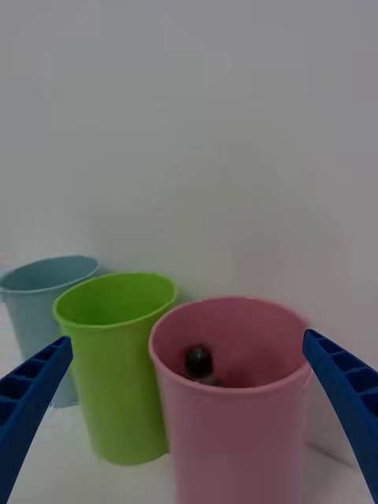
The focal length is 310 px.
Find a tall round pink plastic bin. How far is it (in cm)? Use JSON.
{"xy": [236, 417], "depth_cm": 24.6}
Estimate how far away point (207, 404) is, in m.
0.246
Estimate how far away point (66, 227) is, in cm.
64.3
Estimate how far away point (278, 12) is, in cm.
30.8
